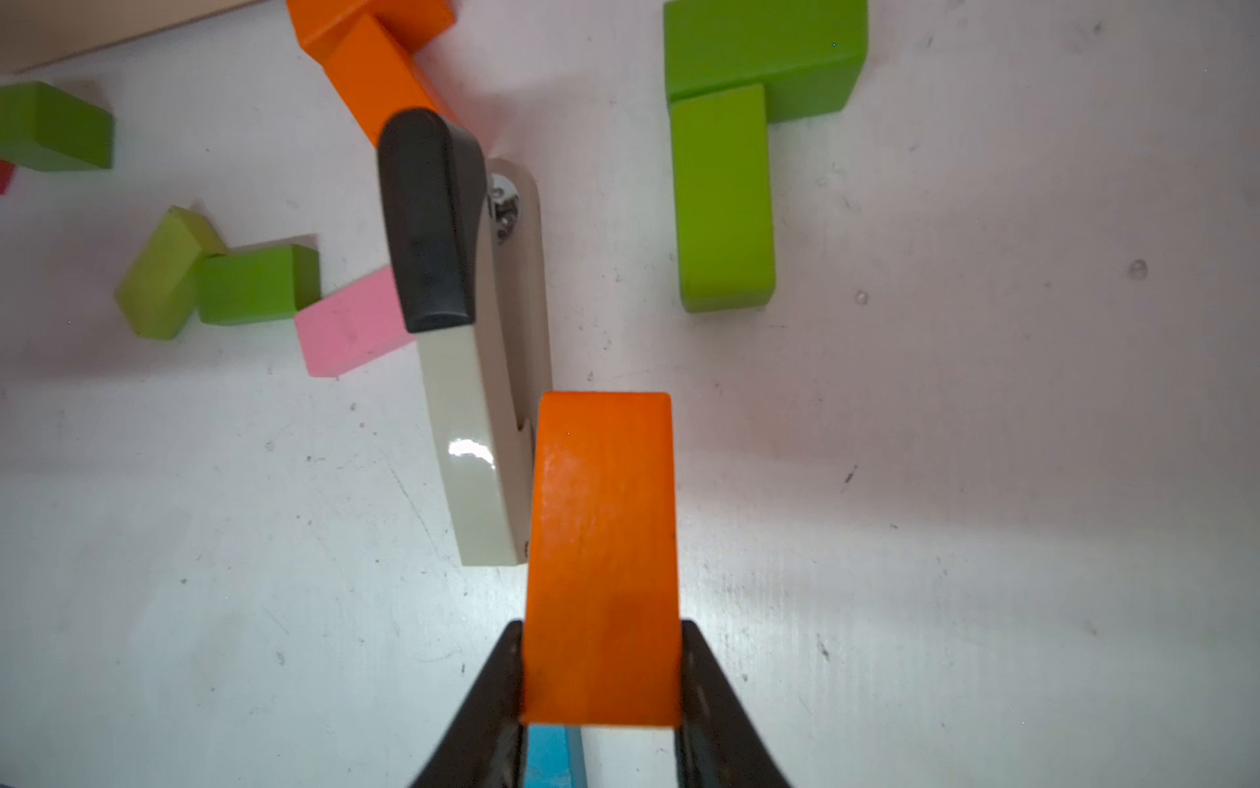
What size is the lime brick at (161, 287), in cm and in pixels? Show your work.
Physical size ≈ 6.8 cm
Edge pixels: (133, 330), (207, 219)
Size in pixels = √((207 - 133)² + (330 - 219)²) = 133 px
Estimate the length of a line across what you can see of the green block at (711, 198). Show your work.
Physical size ≈ 3.0 cm
Edge pixels: (675, 201), (770, 195)
Size in pixels = √((770 - 675)² + (201 - 195)²) = 95 px
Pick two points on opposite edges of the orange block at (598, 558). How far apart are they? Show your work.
Physical size ≈ 3.0 cm
Edge pixels: (529, 558), (676, 560)
Size in pixels = √((676 - 529)² + (560 - 558)²) = 147 px
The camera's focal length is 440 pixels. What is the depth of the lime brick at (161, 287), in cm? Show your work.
Depth = focal length × physical size / size in pixels = 440 × 6.8 / 133 = 22.5 cm
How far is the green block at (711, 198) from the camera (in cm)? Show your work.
Depth = focal length × physical size / size in pixels = 440 × 3.0 / 95 = 13.9 cm
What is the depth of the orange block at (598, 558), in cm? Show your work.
Depth = focal length × physical size / size in pixels = 440 × 3.0 / 147 = 9.0 cm
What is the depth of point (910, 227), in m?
0.16
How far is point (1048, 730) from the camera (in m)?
0.15
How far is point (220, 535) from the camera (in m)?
0.23
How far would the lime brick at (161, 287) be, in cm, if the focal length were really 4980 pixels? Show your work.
Depth = focal length × physical size / size in pixels = 4980 × 6.8 / 133 = 254.6 cm
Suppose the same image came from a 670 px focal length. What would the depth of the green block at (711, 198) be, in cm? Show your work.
Depth = focal length × physical size / size in pixels = 670 × 3.0 / 95 = 21.2 cm
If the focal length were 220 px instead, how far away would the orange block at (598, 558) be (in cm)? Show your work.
Depth = focal length × physical size / size in pixels = 220 × 3.0 / 147 = 4.5 cm
